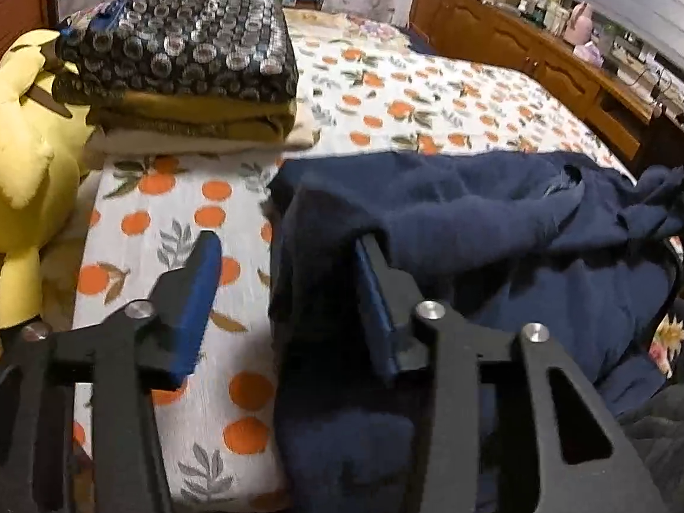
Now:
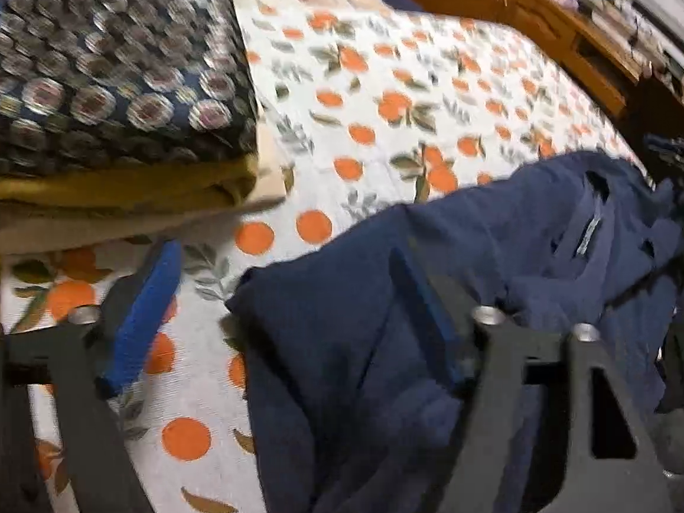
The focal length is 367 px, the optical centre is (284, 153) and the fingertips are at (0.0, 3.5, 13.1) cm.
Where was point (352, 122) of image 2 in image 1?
[367, 115]
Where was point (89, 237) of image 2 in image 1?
[176, 148]
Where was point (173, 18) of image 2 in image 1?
[247, 28]
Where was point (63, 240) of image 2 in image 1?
[158, 147]
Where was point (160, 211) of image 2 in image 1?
[228, 135]
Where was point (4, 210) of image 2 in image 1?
[118, 123]
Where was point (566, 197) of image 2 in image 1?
[535, 169]
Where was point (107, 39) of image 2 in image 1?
[203, 33]
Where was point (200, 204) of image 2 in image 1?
[256, 134]
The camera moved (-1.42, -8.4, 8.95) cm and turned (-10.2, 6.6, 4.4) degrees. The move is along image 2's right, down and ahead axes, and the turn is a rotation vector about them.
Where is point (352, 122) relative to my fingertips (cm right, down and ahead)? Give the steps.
In image 1: (367, 115)
Lens distortion: small
With the camera's turn undone = (367, 115) rotated by (10.2, -6.6, -4.4) degrees = (320, 44)
Parallax in y = 44 − 122 = -78 px
Pixels from centre = 44 − 153 = -109 px
Depth = (focal length × move down − pixels from centre × move ahead) / parallax = (367 × (-8.4) − (-109) × 8.95) / (-78) = (-3082.8 − (-975.55)) / (-78) = -2107.25 / (-78) = 27.0 cm
Right of the camera = (x − centre x) × depth / focal length = (352 − 284) × 27.0 / 367 = 5.0 cm
Down from the camera = (y − centre y) × depth / focal length = (122 − 153) × 27.0 / 367 = -2.3 cm
From the fingertips = (right, down, depth) − fingertips = (5.0, -2.3, 27.0) − (0.0, 3.5, 13.1) = (5.0, -5.8, 13.9) cm
Would closing now pinch that exact spot? no
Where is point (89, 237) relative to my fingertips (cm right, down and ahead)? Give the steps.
In image 1: (176, 148)
Lens distortion: too large to triangulate
Depth by eye ≈ 15.8 cm
Right of the camera ≈ -9.6 cm
Down from the camera ≈ 4.1 cm
From the fingertips = (right, down, depth) − fingertips = (-9.6, 4.1, 15.8) − (0.0, 3.5, 13.1) = (-9.6, 0.6, 2.7) cm
Would closing now pinch that exact spot? no
